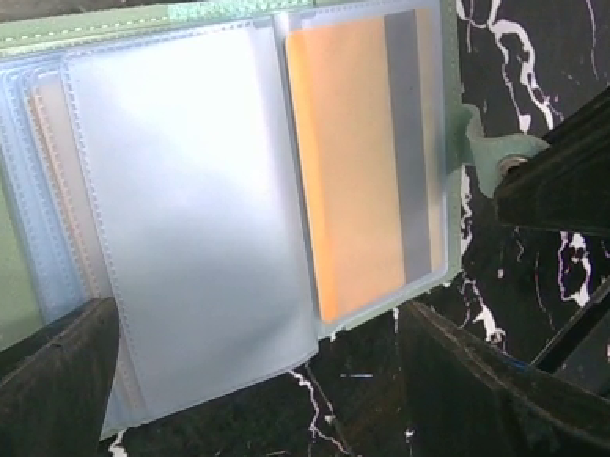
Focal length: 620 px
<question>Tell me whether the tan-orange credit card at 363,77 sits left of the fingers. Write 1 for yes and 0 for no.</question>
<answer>0</answer>
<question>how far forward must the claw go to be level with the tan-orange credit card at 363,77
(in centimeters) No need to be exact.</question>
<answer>~7 cm</answer>
